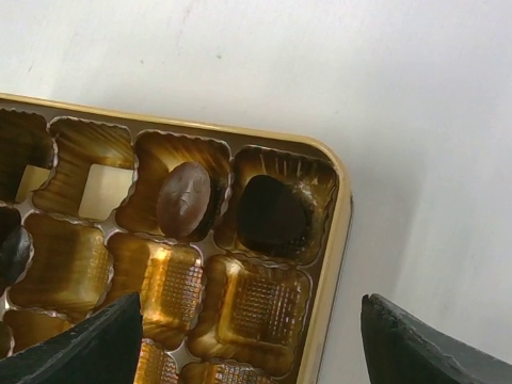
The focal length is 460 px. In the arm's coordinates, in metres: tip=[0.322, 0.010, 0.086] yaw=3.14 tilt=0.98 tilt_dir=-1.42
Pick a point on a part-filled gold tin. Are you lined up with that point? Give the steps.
Part-filled gold tin: at (51, 244)
Going straight down, the gripper lands at: (285, 298)
Error right in the image ≈ -0.103 m
Error up in the image ≈ 0.025 m
Image right, in the arm's axes = (cos(yaw), sin(yaw)) = (cos(3.14), sin(3.14)) = (-1.000, 0.002)
Image up, in the arm's axes = (-sin(yaw), cos(yaw)) = (-0.002, -1.000)
Move = error right * image right + error up * image up = -0.103 * (-1.000, 0.002) + 0.025 * (-0.002, -1.000) = (0.103, -0.025) m
New position = tip + move = (0.322, 0.010) + (0.103, -0.025) = (0.425, -0.015) m
Distance to move = sqrt(0.103^2 + (-0.025)^2) = 0.106 m
Lined up (within 0.02 m)? 0.106 >= 0.02, so no
